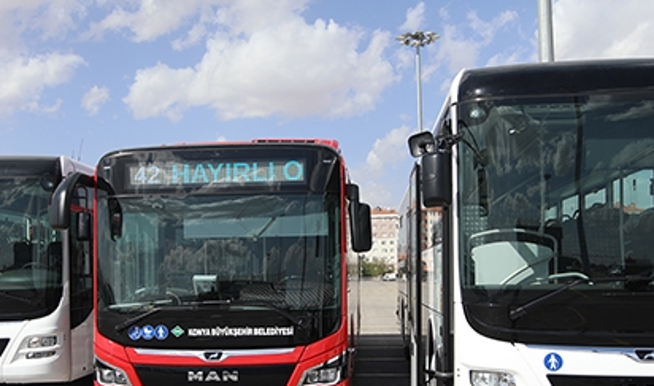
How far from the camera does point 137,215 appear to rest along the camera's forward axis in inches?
323

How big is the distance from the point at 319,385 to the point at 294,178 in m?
2.01

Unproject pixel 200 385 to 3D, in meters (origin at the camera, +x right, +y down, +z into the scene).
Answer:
(-1.19, 1.80, 7.70)

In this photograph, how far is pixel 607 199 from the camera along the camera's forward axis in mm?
5986

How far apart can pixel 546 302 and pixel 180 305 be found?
3.53 metres

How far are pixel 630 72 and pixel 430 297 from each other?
2943mm

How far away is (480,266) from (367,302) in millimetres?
37419

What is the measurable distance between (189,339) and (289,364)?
97 cm

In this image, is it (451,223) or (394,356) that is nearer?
(451,223)

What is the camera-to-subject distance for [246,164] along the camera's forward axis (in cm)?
823

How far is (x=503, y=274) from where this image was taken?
6.02 metres

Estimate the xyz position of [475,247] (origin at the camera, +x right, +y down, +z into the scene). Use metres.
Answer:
(1.09, 0.40, 6.13)

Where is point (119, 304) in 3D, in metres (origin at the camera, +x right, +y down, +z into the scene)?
(-2.02, 1.08, 7.97)

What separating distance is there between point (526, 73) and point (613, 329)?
1962mm

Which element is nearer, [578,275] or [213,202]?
[578,275]

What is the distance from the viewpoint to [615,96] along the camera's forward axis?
6.17 meters

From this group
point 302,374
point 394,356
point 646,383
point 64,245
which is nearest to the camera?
point 646,383

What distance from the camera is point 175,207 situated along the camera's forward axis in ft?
26.8

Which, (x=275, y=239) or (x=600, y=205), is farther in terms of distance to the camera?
(x=275, y=239)

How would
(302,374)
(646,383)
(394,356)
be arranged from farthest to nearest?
(394,356), (302,374), (646,383)

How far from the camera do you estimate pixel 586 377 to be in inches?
229

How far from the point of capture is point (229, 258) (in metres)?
7.95

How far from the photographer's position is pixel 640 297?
584 centimetres
